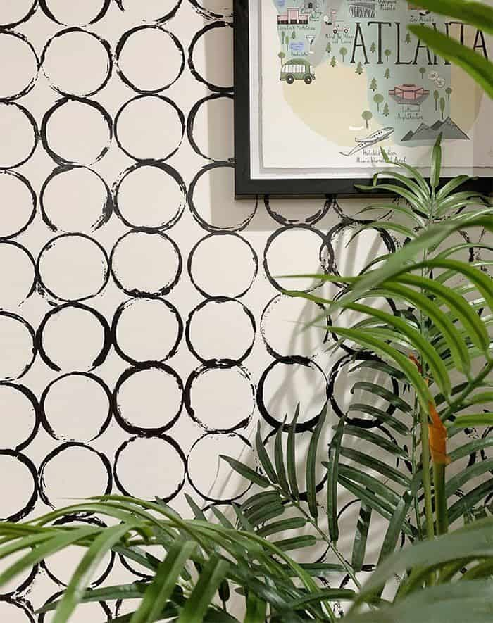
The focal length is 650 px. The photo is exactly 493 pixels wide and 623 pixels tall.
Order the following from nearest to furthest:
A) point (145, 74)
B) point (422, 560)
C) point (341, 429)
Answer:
point (422, 560), point (341, 429), point (145, 74)

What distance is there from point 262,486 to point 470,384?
0.48 metres

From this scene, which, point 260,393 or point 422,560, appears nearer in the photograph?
point 422,560

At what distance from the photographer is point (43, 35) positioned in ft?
3.40

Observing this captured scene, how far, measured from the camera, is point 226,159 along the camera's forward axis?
1049mm

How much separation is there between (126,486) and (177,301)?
306mm

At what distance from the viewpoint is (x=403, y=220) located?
107 cm

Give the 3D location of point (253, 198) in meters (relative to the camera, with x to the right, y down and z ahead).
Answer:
(0.01, -0.18, 1.05)

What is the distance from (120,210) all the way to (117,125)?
0.13 m

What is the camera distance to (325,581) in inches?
40.5

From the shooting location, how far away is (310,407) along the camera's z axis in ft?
3.48

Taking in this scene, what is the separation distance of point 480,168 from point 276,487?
61cm

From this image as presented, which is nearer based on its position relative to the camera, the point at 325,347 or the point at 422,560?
the point at 422,560

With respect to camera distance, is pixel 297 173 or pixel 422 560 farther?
pixel 297 173

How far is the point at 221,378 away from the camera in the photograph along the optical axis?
41.4 inches

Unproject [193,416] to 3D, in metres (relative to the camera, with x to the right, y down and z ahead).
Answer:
(-0.09, 0.17, 1.05)

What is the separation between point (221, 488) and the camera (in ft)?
3.44

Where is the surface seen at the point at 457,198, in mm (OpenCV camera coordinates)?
(309, -166, 958)

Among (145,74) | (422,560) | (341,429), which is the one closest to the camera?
(422,560)

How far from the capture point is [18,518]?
40.6 inches

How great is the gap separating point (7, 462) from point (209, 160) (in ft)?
1.89

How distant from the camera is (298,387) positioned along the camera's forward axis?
106 cm

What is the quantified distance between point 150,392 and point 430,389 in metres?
0.45
